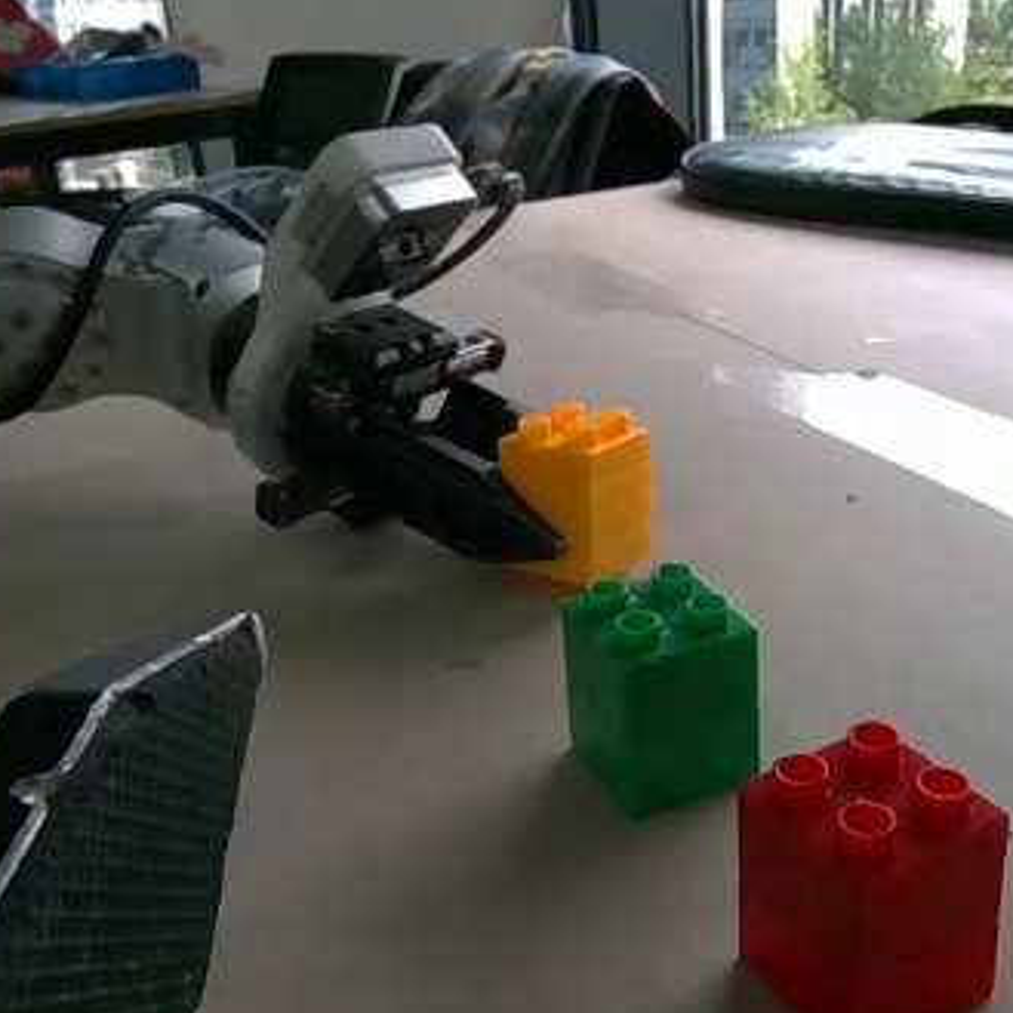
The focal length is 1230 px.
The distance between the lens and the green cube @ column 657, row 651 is 9 inches.
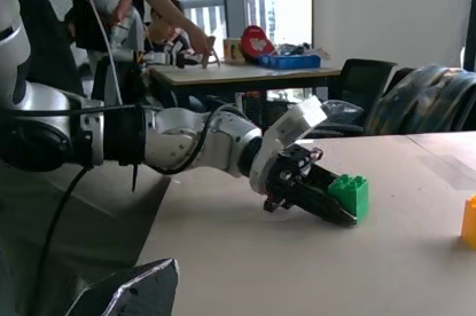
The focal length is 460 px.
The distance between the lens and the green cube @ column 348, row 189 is 18 inches.
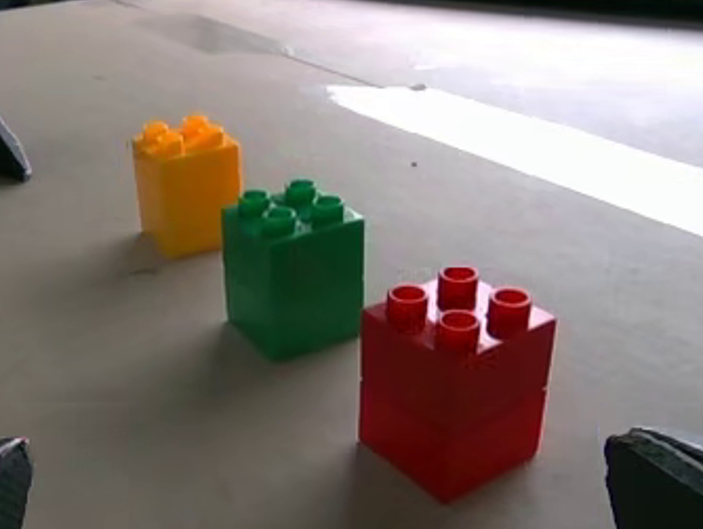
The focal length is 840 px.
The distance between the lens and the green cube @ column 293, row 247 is 9 inches.
